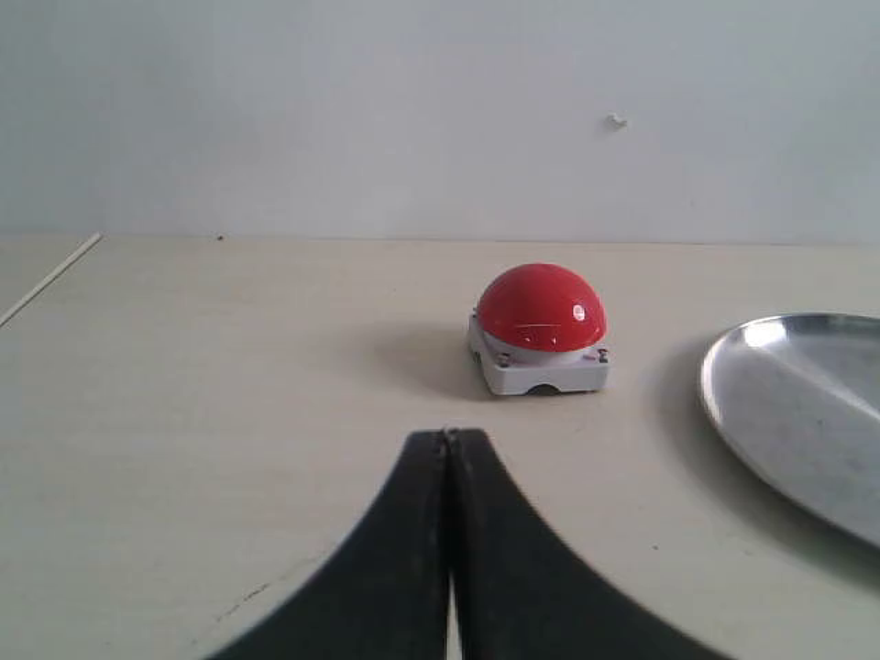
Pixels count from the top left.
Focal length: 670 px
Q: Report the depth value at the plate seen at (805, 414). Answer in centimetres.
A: ~45.3 cm
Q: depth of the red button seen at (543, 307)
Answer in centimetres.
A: ~45.6 cm
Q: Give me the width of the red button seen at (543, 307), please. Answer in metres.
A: ~0.100 m
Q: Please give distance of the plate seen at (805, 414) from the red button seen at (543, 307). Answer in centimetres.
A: ~18.6 cm
